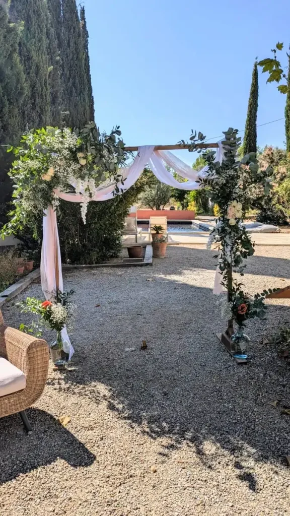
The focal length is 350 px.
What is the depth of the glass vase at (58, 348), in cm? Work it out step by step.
Edges: (56, 335), (64, 366)
Physical size ≈ 31.8 cm
Apparent size = √((64 − 56)² + (366 − 335)²) = 32 px
Depth = focal length × physical size ÷ apparent size = 350 × 31.8 ÷ 32 = 347.8 cm
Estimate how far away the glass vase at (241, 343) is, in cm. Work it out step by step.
Edges: (240, 327), (240, 359)
Physical size ≈ 32.0 cm
Apparent size = 359 − 327 = 32 px
Depth = focal length × physical size ÷ apparent size = 350 × 32.0 ÷ 32 = 350.0 cm
